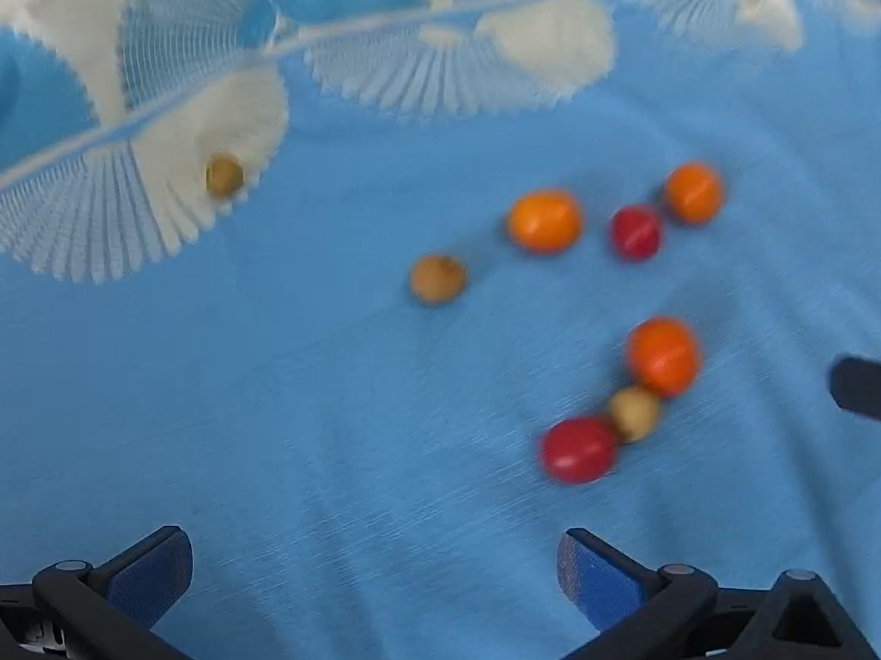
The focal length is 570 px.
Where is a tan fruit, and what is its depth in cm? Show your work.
Pixel: (438, 278)
Opposite edges: (408, 280), (466, 280)
Size in the image = 466 − 408 = 58 px
Physical size ≈ 2.9 cm
Depth = focal length × physical size / size in the image = 570 × 2.9 / 58 = 28.5 cm
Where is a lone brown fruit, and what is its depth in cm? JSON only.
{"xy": [224, 175], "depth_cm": 33.4}
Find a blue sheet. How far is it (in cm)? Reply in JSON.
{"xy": [281, 406], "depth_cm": 27.1}
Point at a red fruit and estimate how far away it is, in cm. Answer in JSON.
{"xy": [635, 232], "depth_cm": 26.7}
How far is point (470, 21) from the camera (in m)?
0.390
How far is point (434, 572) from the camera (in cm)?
22.5
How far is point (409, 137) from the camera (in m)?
0.341
